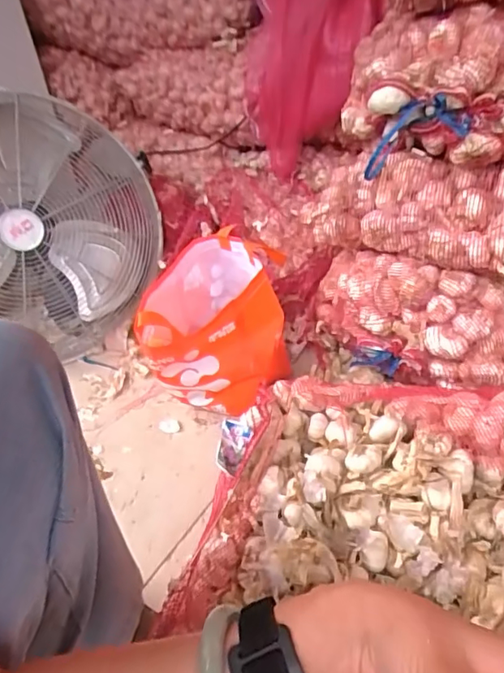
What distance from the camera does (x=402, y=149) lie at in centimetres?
78.1

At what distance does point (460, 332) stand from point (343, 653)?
0.585m

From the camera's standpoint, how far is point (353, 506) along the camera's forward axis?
641 millimetres

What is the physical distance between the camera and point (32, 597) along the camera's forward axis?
0.339 m

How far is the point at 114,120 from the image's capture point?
1.434m

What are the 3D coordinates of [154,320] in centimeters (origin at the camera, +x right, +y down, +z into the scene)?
(-15.3, -2.5, 80.9)

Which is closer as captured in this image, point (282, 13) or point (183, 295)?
point (183, 295)

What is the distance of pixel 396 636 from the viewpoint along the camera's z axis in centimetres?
25.2

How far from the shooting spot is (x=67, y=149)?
42.08 inches

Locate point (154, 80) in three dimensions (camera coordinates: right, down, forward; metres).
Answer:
(-0.235, -0.618, 1.229)

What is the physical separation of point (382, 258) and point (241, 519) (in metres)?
0.455

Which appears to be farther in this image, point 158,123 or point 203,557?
point 158,123

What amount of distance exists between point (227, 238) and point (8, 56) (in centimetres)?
96.1

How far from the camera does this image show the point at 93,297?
42.94 inches

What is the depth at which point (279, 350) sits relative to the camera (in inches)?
36.29

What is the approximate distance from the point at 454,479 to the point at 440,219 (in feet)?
1.187

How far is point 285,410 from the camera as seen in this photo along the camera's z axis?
0.783 metres

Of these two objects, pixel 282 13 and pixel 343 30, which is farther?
pixel 282 13

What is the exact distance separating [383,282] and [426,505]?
35.0 centimetres

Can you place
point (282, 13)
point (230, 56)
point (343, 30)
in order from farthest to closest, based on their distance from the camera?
point (230, 56)
point (282, 13)
point (343, 30)

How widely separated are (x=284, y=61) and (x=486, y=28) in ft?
1.719

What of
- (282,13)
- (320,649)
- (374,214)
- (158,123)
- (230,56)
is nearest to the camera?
(320,649)

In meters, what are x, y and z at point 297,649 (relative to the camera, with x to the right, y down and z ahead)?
(0.024, 0.164, 0.271)
